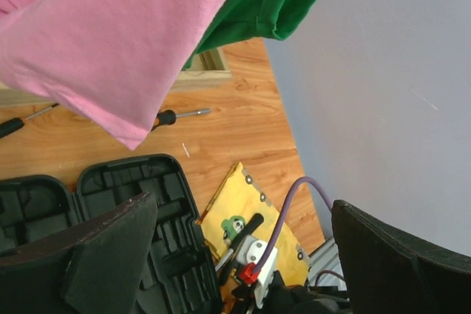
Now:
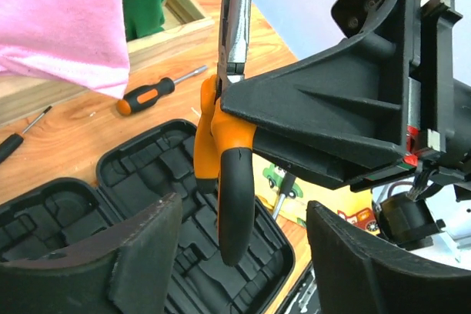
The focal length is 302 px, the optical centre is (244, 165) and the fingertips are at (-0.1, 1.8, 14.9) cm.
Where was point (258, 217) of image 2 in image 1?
[203, 265]
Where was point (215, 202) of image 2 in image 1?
[170, 238]
